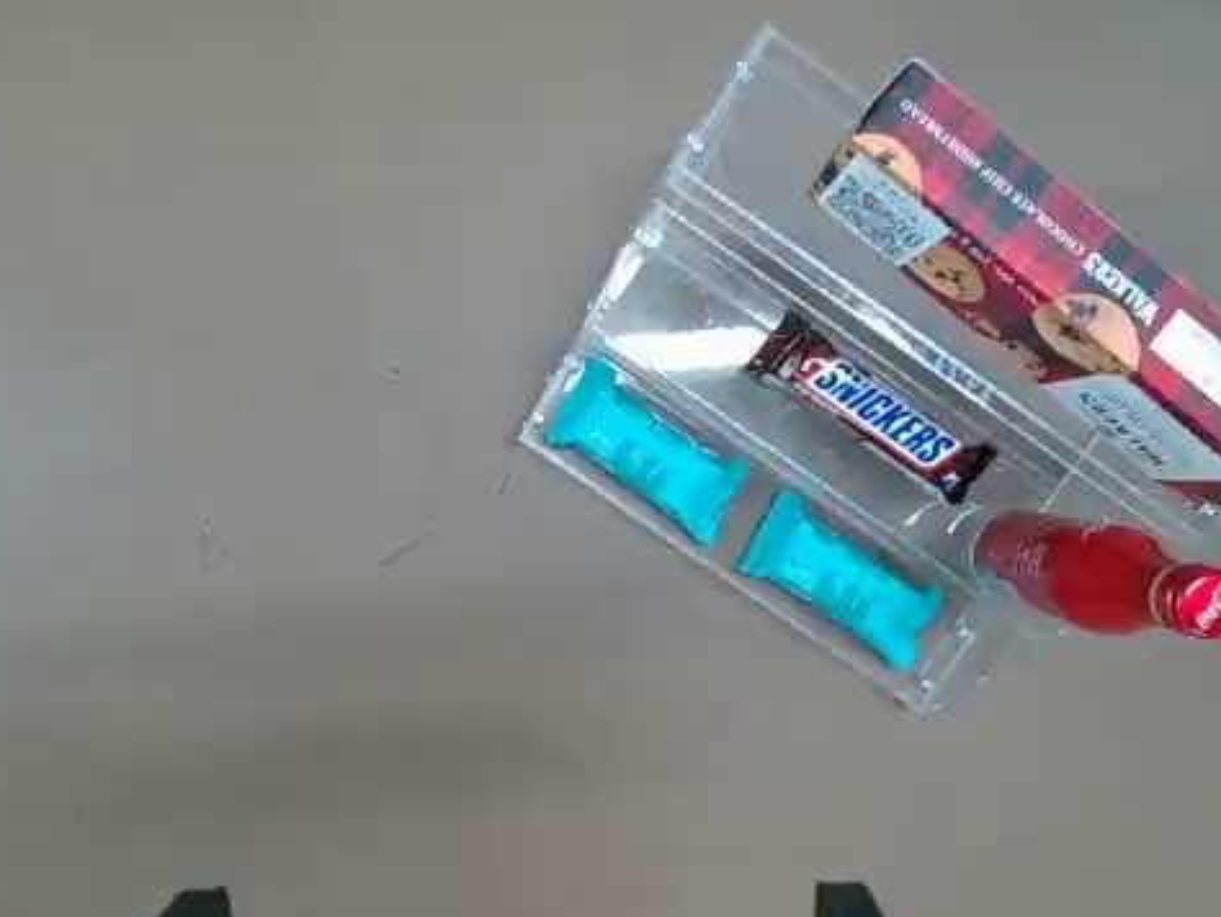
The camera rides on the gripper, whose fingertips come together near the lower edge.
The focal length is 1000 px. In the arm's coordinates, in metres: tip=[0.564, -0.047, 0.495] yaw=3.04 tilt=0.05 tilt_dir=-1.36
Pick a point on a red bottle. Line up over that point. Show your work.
Red bottle: at (1108, 580)
Going straight down, the gripper lands at: (589, 571)
Offset right in the picture: about 0.231 m
Offset up in the picture: about 0.014 m
Picture right, in the arm's axes = (cos(yaw), sin(yaw)) = (cos(3.04), sin(3.04)) = (-0.995, 0.101)
Picture up, in the arm's axes = (-sin(yaw), cos(yaw)) = (-0.101, -0.995)
Move = offset right * picture right + offset up * picture up = 0.231 * (-0.995, 0.101) + 0.014 * (-0.101, -0.995) = (-0.231, 0.009) m
Target = tip + move = (0.564, -0.047) + (-0.231, 0.009) = (0.333, -0.038) m
Distance to move = sqrt((-0.231)^2 + 0.009^2) = 0.231 m
Lined up already (within 0.02 m)? 0.231 >= 0.02, so no
